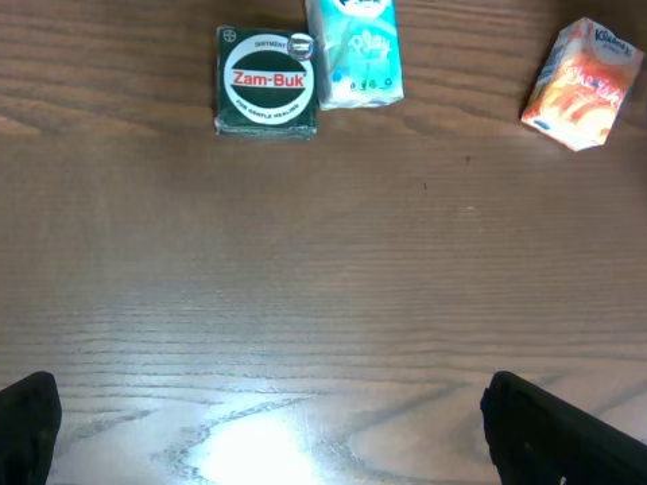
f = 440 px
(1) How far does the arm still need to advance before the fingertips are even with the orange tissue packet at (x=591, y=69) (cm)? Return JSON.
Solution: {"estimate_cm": 24.6}
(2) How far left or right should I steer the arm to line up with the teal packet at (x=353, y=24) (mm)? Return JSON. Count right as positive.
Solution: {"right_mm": 52}
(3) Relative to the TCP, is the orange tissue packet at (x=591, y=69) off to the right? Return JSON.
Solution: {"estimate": true}
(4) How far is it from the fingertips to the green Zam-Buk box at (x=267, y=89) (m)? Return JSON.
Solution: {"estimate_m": 0.217}
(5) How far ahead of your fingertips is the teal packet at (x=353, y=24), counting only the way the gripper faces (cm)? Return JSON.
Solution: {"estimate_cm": 22.8}
